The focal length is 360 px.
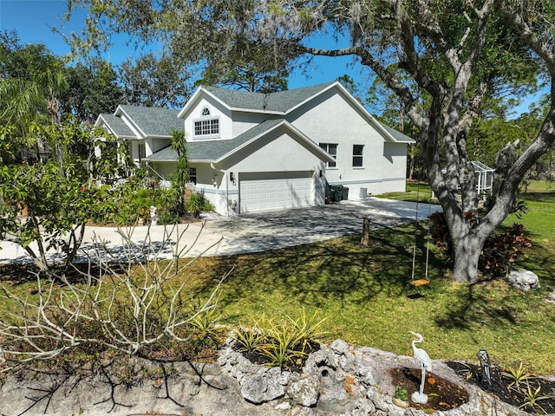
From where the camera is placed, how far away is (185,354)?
4703 millimetres

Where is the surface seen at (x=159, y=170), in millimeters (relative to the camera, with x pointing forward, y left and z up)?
(22281, 7400, 2358)

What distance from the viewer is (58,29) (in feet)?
23.9

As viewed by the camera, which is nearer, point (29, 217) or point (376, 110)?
point (29, 217)

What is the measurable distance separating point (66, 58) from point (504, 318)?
9955 mm

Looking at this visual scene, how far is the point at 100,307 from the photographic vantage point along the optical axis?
5.88 metres

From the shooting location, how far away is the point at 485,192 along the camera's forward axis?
66.7ft

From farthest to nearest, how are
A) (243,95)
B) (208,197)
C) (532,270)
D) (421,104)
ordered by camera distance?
(421,104) → (243,95) → (208,197) → (532,270)

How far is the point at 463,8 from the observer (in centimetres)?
799

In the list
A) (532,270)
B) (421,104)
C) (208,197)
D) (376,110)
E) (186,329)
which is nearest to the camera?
(186,329)

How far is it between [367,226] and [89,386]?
8875 millimetres

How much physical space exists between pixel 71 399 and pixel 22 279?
567cm

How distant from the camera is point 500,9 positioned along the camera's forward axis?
20.3 feet

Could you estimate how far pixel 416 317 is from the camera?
648 cm

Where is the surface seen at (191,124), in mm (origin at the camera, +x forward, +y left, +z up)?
(21578, 5224, 5066)

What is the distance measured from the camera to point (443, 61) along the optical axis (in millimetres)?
11680

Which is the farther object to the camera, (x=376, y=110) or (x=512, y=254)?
(x=376, y=110)

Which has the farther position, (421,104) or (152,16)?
(421,104)

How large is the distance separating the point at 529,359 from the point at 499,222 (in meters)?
3.09

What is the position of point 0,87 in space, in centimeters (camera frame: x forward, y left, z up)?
(1029, 800, 347)

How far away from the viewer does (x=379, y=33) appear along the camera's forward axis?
28.8ft

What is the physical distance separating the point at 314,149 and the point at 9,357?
16.7 m

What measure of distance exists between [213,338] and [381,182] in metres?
22.3
